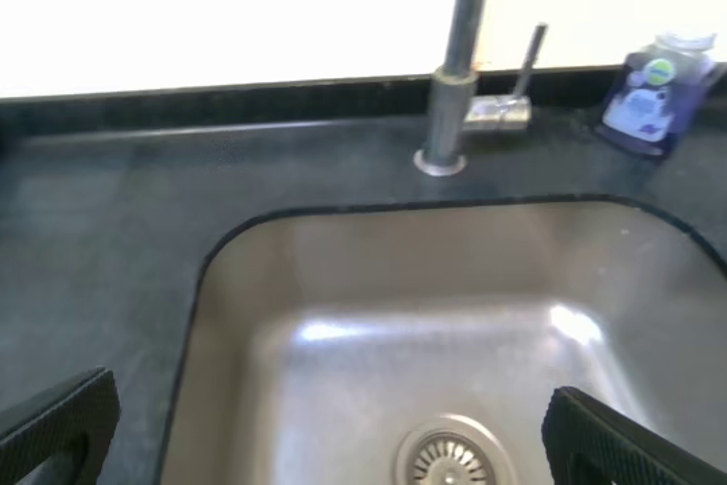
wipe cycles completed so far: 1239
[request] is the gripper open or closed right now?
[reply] it's open
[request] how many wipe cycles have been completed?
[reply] 1239 wipe cycles have been completed so far.
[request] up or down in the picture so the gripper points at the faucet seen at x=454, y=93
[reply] Up.
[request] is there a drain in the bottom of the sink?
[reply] yes, there is
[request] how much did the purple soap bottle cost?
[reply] i can't tell what it cost from a photo.
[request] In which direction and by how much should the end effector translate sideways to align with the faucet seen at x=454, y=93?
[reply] Best guess: 9.9 cm to the right.
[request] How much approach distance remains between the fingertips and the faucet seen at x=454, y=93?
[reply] 32.2 cm.
